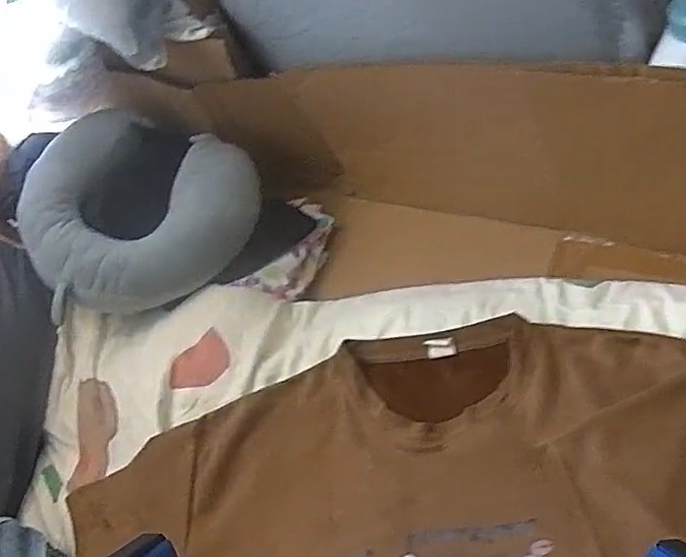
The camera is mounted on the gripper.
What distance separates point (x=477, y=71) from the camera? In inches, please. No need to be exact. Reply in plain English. Measured from the camera, point (x=477, y=71) is 27 inches away.
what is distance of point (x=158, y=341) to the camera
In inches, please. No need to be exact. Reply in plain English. Point (x=158, y=341) is at a depth of 34 inches.
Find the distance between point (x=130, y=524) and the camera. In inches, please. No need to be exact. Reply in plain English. Seen from the camera, point (x=130, y=524) lies at a depth of 31 inches.
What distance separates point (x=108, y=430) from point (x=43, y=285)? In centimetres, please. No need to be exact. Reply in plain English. The vector from point (x=108, y=430) to point (x=43, y=285) has a length of 21 centimetres.
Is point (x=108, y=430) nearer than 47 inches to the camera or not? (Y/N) Y
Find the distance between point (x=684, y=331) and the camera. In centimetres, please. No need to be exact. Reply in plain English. The distance from the camera to point (x=684, y=331) is 66 centimetres.
